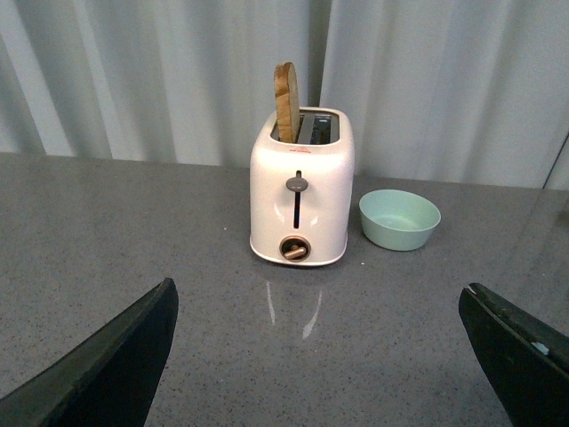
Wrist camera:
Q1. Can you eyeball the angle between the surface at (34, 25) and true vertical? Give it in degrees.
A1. 8°.

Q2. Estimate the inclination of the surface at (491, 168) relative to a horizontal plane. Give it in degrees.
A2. 86°.

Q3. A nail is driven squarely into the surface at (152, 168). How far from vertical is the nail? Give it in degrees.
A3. 0°.

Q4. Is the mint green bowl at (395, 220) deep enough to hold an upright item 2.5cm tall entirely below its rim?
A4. Yes.

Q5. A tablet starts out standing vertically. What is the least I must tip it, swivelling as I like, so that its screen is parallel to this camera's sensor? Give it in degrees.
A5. 30°.

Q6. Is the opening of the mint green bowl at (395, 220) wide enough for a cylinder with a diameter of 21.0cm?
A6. No.

